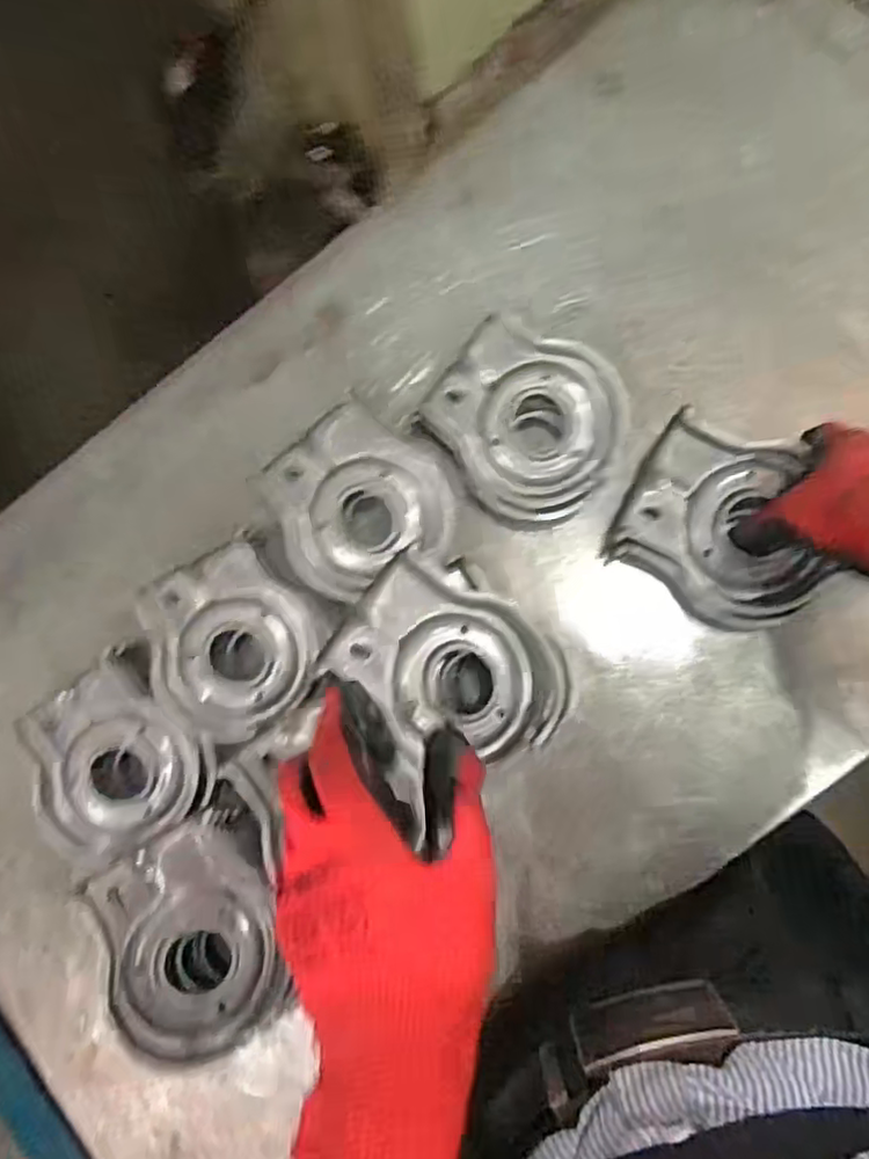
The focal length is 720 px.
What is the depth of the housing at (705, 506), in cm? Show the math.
Edge pixels: (636, 470), (840, 572)
Actual size ≈ 14.0 cm
Apparent size = √((840 − 636)² + (572 − 470)²) = 228 px
Distance = focal length × actual size ÷ apparent size = 720 × 14.0 ÷ 228 = 44.2 cm
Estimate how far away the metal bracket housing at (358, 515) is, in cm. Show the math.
Edge pixels: (320, 420), (388, 565)
Actual size ≈ 10.6 cm
Apparent size = √((388 − 320)² + (565 − 420)²) = 160 px
Distance = focal length × actual size ÷ apparent size = 720 × 10.6 ÷ 160 = 47.7 cm
